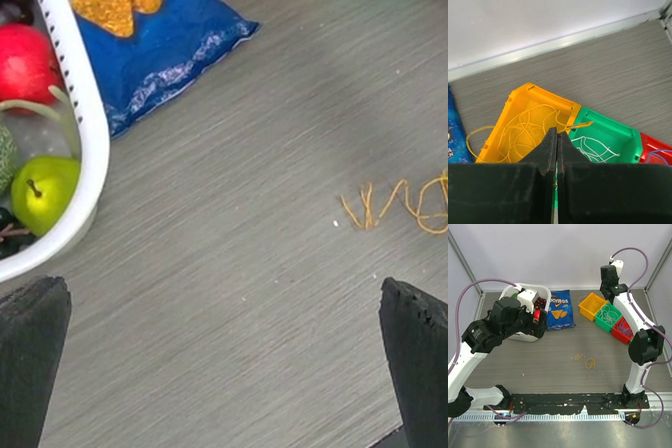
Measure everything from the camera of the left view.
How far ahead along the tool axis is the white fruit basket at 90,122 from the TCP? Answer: It's 203 millimetres.
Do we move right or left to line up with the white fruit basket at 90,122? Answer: Should be left.
